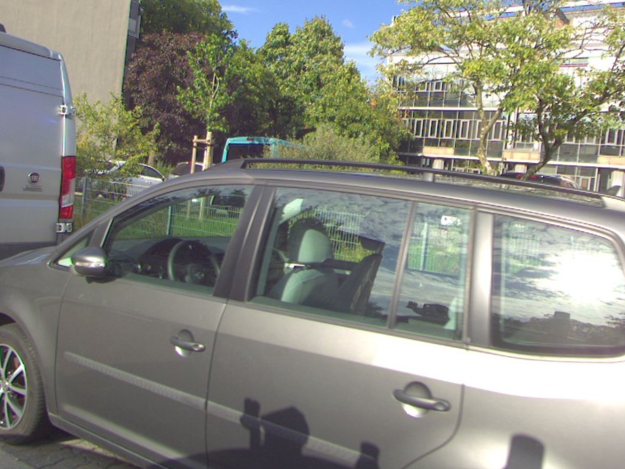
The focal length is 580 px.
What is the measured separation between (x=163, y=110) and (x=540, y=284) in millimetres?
34780

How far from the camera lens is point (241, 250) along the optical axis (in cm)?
234

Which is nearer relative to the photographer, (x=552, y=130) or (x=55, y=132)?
(x=55, y=132)

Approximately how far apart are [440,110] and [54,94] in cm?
4482

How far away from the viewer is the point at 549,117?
8118 millimetres

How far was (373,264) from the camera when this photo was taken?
315 centimetres

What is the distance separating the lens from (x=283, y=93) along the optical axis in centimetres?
4532

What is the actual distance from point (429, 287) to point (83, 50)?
1290 inches

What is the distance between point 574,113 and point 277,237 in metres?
7.13

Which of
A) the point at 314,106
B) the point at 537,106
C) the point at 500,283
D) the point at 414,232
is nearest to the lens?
the point at 500,283

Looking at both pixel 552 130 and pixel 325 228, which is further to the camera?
pixel 552 130

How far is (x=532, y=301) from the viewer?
81.3 inches

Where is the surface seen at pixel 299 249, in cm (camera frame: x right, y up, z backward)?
(-5, -6, -263)

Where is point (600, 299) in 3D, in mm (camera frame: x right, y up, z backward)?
(875, -191, -1727)

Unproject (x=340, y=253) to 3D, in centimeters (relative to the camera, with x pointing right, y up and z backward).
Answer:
(14, -9, -280)

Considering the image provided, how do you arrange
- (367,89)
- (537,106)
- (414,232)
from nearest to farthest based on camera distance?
(414,232)
(537,106)
(367,89)

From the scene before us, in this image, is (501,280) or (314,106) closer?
(501,280)

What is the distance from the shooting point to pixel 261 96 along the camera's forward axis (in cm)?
4347

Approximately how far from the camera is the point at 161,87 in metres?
34.7

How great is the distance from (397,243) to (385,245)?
0.19 metres

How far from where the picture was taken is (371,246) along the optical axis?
3.23 meters

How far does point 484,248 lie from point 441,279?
5.28 ft

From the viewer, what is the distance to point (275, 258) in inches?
98.0
